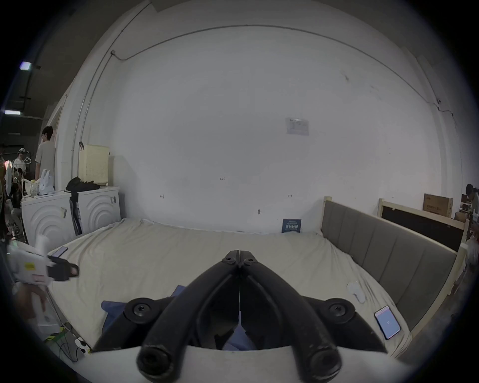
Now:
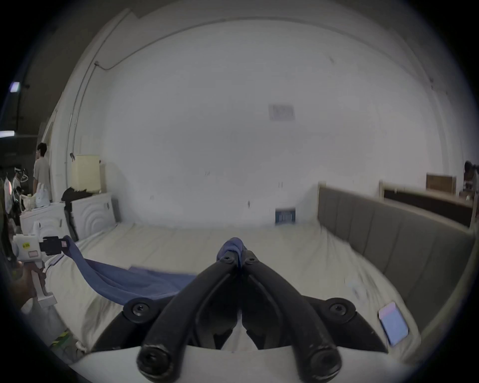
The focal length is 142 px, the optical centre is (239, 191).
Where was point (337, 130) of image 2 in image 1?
[346, 149]
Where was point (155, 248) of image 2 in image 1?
[168, 249]
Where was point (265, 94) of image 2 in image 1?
[283, 108]
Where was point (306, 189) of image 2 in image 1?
[312, 201]
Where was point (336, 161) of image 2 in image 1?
[342, 178]
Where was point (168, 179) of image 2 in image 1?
[180, 179]
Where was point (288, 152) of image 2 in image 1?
[299, 166]
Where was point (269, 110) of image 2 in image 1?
[285, 124]
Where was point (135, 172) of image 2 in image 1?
[146, 169]
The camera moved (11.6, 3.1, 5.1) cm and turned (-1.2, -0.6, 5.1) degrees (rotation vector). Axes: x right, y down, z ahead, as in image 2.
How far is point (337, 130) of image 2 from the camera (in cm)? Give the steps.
In image 1: (346, 149)
Lens distortion: too large to triangulate
Depth by eye ≈ 103.3 cm
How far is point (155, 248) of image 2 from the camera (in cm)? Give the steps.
In image 1: (168, 249)
Lens distortion: too large to triangulate
Depth by eye ≈ 74.6 cm
